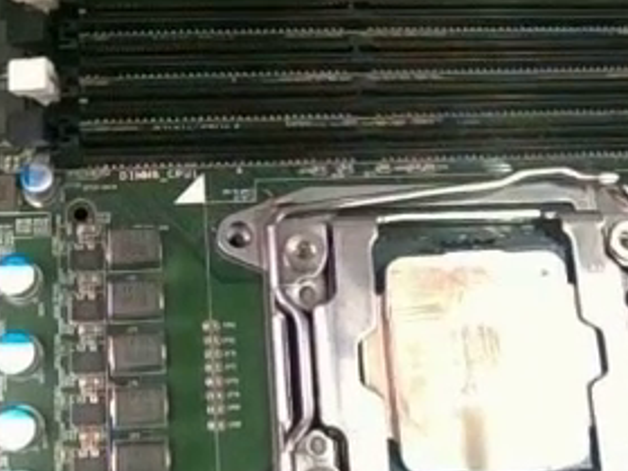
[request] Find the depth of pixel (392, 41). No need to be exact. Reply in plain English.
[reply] Along the camera's viewing axis, pixel (392, 41) is 20 cm out.
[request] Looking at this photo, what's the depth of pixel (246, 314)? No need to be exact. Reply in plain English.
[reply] In camera coordinates, pixel (246, 314) has a depth of 18 cm.
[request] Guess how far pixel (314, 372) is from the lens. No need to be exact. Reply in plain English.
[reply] The distance from the camera to pixel (314, 372) is 18 cm.
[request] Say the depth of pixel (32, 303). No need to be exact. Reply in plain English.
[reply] The camera sees pixel (32, 303) at a depth of 17 cm.
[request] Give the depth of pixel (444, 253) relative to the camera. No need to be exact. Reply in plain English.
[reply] Pixel (444, 253) has a depth from the camera of 19 cm.
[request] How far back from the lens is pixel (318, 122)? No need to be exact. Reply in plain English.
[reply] The camera is separated from pixel (318, 122) by 19 cm.
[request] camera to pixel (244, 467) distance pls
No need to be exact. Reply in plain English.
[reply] Pixel (244, 467) sits 18 cm from the camera.
